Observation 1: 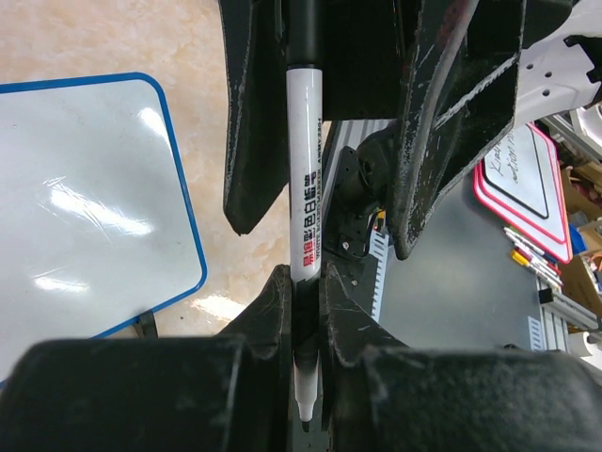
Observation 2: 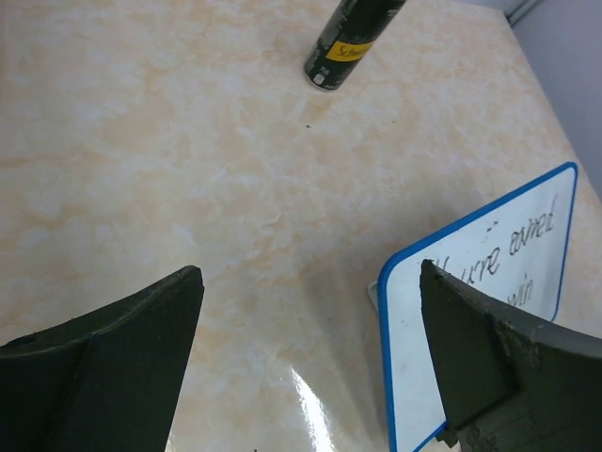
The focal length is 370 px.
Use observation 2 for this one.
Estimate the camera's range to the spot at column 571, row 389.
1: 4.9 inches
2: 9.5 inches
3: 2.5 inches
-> 3: 2.5 inches
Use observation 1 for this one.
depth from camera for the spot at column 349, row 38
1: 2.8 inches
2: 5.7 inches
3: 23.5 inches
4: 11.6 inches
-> 2: 5.7 inches
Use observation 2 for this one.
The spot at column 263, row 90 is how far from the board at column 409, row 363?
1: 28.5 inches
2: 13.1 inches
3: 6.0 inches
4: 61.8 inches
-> 2: 13.1 inches
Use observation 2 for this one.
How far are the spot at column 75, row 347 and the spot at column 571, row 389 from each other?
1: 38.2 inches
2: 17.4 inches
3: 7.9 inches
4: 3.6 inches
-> 4: 3.6 inches
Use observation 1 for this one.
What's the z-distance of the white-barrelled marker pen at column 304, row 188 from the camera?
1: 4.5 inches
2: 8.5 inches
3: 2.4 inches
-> 1: 4.5 inches
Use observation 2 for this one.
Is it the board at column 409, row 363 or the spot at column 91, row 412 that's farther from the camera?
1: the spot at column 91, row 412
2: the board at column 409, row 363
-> 2: the board at column 409, row 363
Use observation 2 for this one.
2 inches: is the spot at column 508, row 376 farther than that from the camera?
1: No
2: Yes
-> 2: Yes
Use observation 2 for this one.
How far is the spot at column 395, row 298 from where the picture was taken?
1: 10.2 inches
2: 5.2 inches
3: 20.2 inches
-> 1: 10.2 inches
